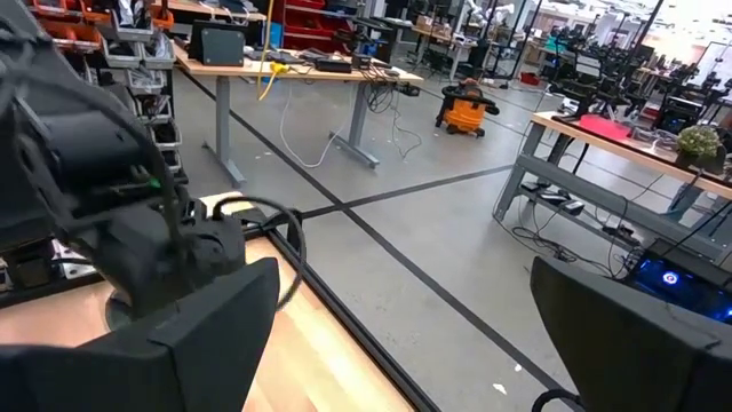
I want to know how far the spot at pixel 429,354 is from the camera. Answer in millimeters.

1642 mm

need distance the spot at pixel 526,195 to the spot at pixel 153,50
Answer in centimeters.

255.6 cm

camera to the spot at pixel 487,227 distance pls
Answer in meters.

2.734 m

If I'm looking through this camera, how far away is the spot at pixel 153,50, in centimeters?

189.2 cm

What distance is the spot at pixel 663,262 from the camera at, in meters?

1.885 m

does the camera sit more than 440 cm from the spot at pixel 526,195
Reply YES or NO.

NO

